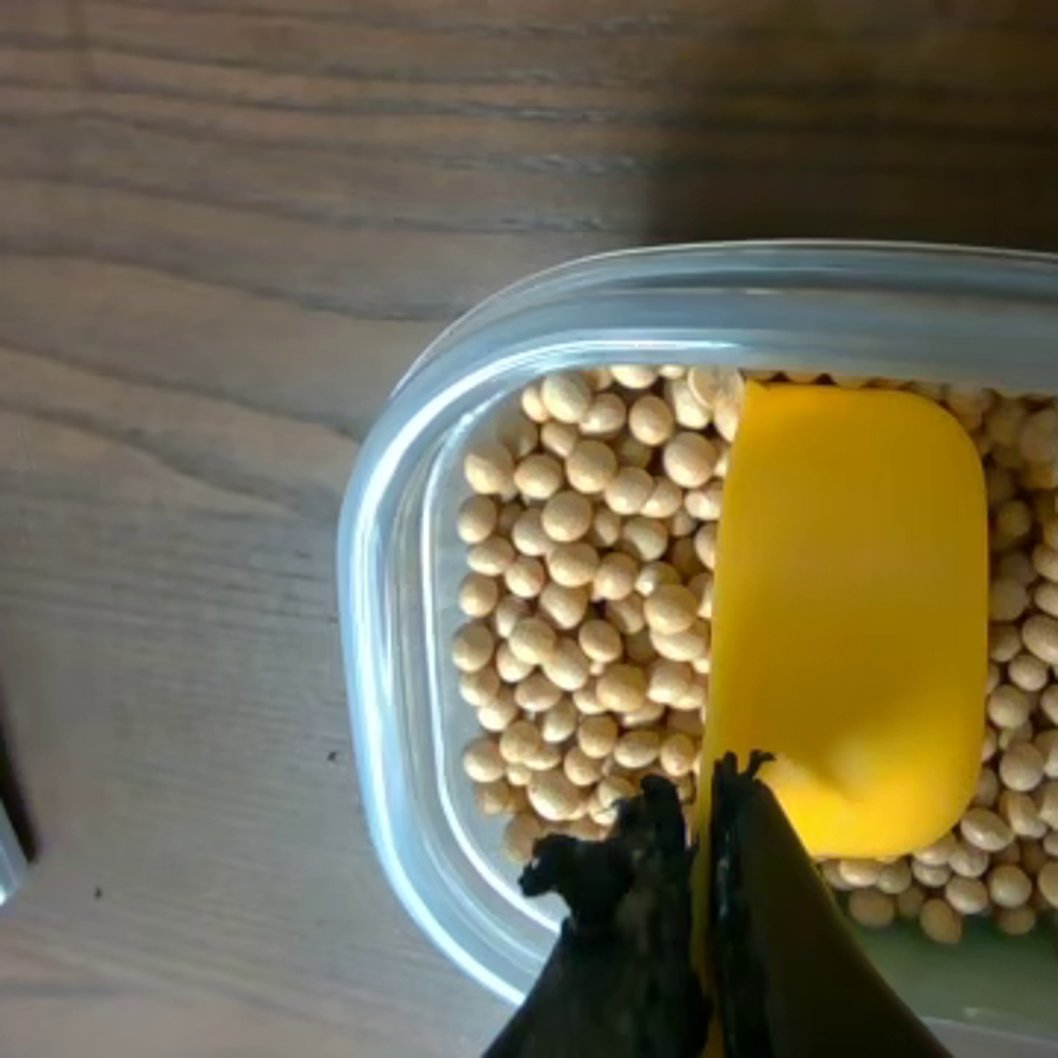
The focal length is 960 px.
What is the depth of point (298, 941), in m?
0.271
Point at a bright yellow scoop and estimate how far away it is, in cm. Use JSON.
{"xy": [847, 656], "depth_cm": 11.4}
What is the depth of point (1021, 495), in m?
0.131
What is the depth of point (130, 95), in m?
0.172
